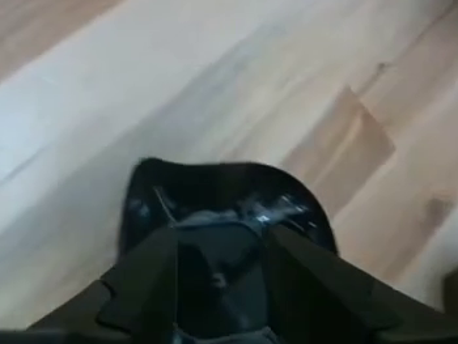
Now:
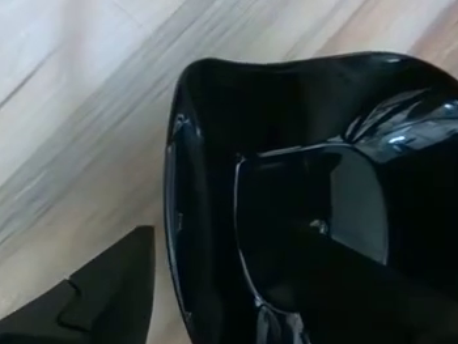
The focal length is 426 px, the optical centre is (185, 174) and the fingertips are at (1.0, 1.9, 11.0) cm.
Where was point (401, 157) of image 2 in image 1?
[265, 229]
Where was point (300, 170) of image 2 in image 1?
[206, 233]
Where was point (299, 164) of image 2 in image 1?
[209, 231]
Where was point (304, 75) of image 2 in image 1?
[214, 173]
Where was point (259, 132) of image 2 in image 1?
[186, 208]
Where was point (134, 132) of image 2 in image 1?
[96, 205]
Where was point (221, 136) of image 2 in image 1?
[161, 209]
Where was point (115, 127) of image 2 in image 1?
[84, 200]
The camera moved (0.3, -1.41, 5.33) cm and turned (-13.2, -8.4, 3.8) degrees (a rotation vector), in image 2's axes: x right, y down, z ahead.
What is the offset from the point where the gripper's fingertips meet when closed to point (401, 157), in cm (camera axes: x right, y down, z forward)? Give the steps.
In image 1: (265, 229)
Lens distortion: small
With the camera's turn undone = (265, 229) rotated by (13.2, 8.4, -3.8) degrees = (332, 123)
Parallax in x = 332 - 401 = -69 px
Pixels from centre = 332 - 185 = 147 px
Depth = (focal length * move right - pixels from centre * move ahead) / parallax = (426 * 0.3 - 147 * 5.33) / (-69) = (127.8 - 783.51) / (-69) = -655.71 / (-69) = 9.5 cm
Right of the camera = (x - centre x) * depth / focal length = (401 - 185) * 9.5 / 426 = 4.8 cm
Down from the camera = (y - centre y) * depth / focal length = (157 - 174) * 9.5 / 426 = -0.4 cm
Offset = (right, down, depth) - fingertips = (4.8, -0.4, 9.5) - (1.0, 1.9, 11.0) = (3.8, -2.3, -1.5) cm
Would the fingertips close on that exact spot? no
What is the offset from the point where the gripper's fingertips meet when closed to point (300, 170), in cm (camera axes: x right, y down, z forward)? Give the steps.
In image 1: (206, 233)
Lens distortion: small
With the camera's turn undone = (206, 233) rotated by (13.2, 8.4, -3.8) degrees = (270, 131)
Parallax in y = 131 - 170 = -39 px
Pixels from centre = 131 - 174 = -43 px
Depth = (focal length * move down - pixels from centre * move ahead) / parallax = (426 * (-1.41) - (-43) * 5.33) / (-39) = (-600.66 - (-229.19)) / (-39) = -371.47 / (-39) = 9.5 cm
Right of the camera = (x - centre x) * depth / focal length = (300 - 185) * 9.5 / 426 = 2.6 cm
Down from the camera = (y - centre y) * depth / focal length = (170 - 174) * 9.5 / 426 = -0.1 cm
Offset = (right, down, depth) - fingertips = (2.6, -0.1, 9.5) - (1.0, 1.9, 11.0) = (1.6, -2.0, -1.5) cm
Would the fingertips close on that exact spot? no
